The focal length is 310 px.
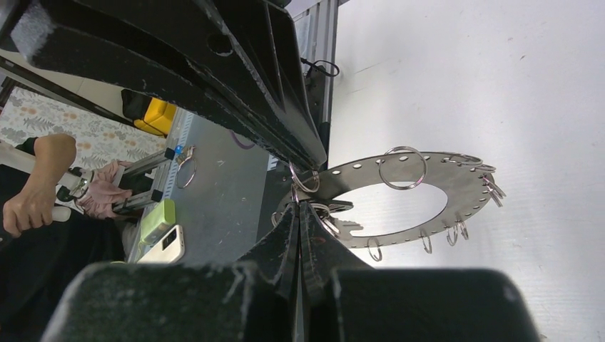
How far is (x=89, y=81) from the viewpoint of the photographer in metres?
2.33

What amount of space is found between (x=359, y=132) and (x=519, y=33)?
0.24m

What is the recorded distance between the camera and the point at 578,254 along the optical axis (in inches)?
10.52

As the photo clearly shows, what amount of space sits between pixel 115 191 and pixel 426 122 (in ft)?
2.97

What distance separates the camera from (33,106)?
2033 millimetres

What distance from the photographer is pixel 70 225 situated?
0.89 m

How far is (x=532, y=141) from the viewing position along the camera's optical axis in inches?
12.73

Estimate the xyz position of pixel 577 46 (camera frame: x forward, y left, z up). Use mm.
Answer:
(334, -301, 139)

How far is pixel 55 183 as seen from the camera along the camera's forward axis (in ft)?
2.85

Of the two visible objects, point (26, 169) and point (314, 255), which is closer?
point (314, 255)

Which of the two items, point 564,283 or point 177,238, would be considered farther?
point 177,238

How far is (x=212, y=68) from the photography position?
112 millimetres

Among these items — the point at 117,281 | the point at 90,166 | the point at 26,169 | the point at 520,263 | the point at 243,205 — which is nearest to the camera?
the point at 117,281

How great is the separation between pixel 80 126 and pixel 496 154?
2.60 meters

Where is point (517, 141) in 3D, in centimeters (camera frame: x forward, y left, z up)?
(33.2, -23.4, 3.5)

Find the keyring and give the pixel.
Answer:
(462, 159)

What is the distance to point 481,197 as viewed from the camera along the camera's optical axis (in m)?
0.18

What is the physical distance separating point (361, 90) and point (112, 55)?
451mm
